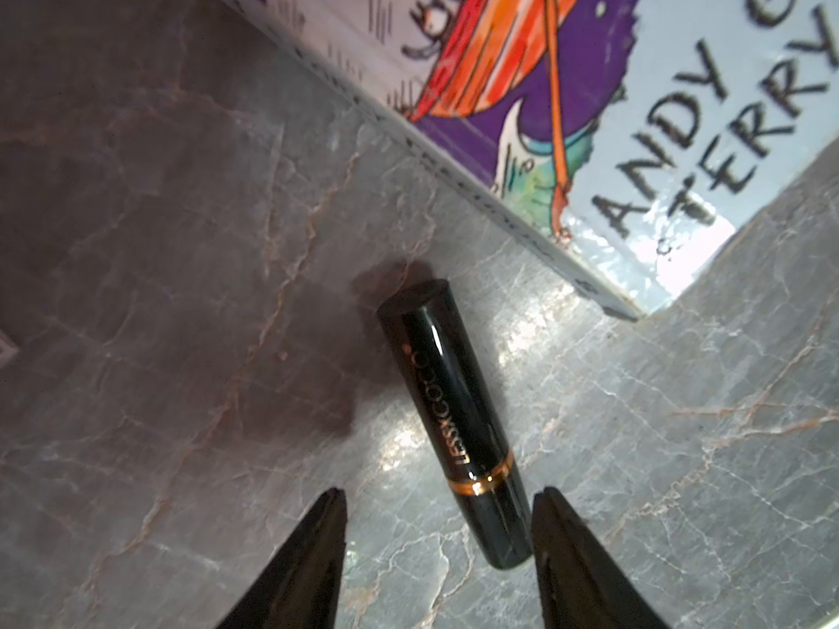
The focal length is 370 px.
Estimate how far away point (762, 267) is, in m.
0.110
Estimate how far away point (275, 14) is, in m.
0.067
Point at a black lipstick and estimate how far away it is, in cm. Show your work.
Location: (420, 318)
Endpoints: (429, 439), (496, 413)
Apparent span = √((496 - 429)² + (439 - 413)²) = 72 px
Physical span ≈ 1.8 cm
Depth = focal length · physical span / apparent span = 370 · 1.8 / 72 = 9.2 cm
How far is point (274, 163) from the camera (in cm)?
9.2
